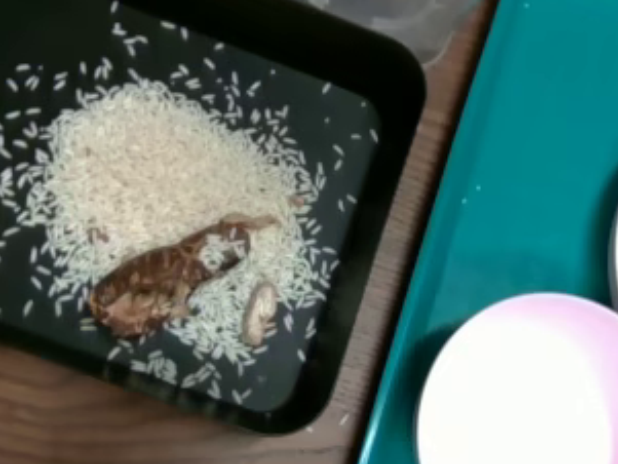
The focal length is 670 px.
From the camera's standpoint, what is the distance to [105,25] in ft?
1.085

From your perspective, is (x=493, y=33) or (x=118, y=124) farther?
(x=493, y=33)

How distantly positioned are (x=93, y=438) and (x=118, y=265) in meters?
0.076

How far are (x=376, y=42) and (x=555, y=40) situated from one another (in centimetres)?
12.4

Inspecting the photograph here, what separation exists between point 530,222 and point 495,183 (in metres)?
0.026

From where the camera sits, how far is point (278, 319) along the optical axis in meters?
0.305

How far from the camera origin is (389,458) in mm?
296

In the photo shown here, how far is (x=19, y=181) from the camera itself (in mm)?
303

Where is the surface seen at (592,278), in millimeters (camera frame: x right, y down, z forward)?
(143, 24, 336)

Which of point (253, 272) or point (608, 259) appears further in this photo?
point (608, 259)

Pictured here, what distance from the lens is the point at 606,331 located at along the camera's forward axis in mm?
285

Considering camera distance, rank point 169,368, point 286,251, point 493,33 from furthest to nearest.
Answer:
point 493,33
point 286,251
point 169,368

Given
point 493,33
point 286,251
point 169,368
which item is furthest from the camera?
point 493,33

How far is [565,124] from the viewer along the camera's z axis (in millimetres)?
359

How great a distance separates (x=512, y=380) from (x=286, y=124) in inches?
6.36

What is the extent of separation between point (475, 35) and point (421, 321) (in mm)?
161

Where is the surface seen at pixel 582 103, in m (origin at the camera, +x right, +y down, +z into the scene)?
(0.147, -0.069, 0.364)

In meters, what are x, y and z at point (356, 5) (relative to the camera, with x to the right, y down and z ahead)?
(0.023, -0.112, 0.338)

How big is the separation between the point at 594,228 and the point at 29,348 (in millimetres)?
277

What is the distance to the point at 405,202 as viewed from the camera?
0.332 meters

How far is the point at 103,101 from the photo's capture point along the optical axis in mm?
319

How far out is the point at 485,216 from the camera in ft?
1.103

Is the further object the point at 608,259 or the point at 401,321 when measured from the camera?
the point at 608,259
